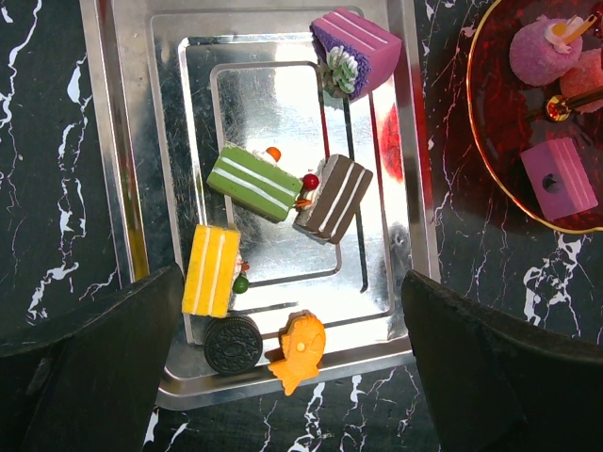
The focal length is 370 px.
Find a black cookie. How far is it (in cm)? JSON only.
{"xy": [233, 338], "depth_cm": 28.6}
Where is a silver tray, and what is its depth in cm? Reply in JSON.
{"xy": [193, 75], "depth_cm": 28.5}
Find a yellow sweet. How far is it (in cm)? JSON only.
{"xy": [208, 286], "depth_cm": 26.4}
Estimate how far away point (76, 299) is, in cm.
27.6
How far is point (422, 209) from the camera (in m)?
0.319
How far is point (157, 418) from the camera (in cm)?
29.1
